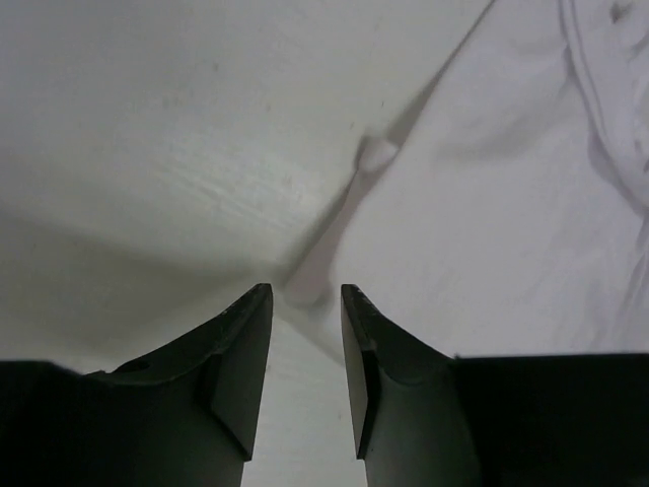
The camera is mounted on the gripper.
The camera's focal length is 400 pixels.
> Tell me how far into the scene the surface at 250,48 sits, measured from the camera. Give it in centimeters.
Around 14.7 cm.
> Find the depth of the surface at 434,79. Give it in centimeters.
Approximately 19.6 cm.
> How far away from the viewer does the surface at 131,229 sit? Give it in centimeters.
The surface at 131,229 sits about 13.7 cm away.
